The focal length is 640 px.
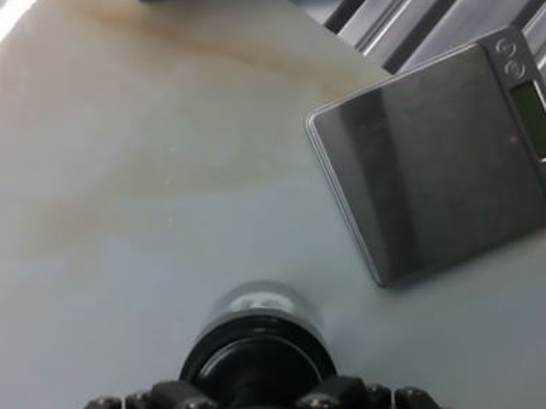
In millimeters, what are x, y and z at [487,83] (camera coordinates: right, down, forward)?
(114, -64, 342)

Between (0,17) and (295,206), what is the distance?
193mm

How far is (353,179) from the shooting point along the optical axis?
341mm

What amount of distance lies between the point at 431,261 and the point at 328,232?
5.8 centimetres

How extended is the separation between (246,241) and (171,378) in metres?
0.09

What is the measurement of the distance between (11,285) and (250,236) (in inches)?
5.33

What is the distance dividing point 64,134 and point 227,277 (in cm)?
12.1

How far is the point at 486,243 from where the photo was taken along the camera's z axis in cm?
34.3

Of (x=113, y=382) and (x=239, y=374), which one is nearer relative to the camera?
(x=239, y=374)

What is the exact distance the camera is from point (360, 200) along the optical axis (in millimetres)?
341

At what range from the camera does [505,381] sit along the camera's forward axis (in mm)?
355

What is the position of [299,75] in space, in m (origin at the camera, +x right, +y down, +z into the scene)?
(0.015, -0.072, 0.355)

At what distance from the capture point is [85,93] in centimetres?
35.4

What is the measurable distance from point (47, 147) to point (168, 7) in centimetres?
10.3

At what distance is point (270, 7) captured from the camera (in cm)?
35.5

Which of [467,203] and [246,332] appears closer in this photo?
[246,332]

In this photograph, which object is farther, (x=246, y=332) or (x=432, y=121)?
(x=432, y=121)

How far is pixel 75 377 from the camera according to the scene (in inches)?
13.96

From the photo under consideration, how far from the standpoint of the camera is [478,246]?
0.34m

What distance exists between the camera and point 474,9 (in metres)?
0.36

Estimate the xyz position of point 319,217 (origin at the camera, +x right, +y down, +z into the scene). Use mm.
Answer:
(26, 7, 355)
